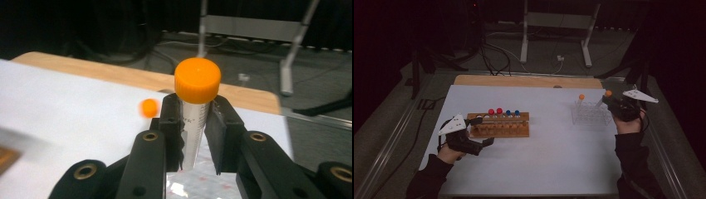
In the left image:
Input: How much is the distance from the spot at pixel (x=97, y=111) to the orange-capped tube at (x=197, y=112)? I need it in centimetres.
Output: 33.1 centimetres
Input: Is the spot at pixel (x=106, y=152) more in the foreground than the orange-capped tube at (x=197, y=112)?
Output: no
Input: The spot at pixel (x=67, y=81) further away than the spot at pixel (x=41, y=142)?
Output: yes
Input: Could you estimate how far the spot at pixel (x=97, y=111) is from the camera? I need it in centimetres.
Output: 36.5 centimetres
Input: Estimate the depth separation of the spot at pixel (x=65, y=12) relative to the spot at pixel (x=137, y=77). I need it in centimetres.
Output: 87.2 centimetres
Input: Report the depth value at the spot at pixel (x=227, y=95). I need it in centimetres.
Output: 41.6 centimetres
Input: How far is it from the spot at pixel (x=67, y=81) over to the spot at pixel (x=65, y=12)? I need it in centimetres.
Output: 123.6 centimetres
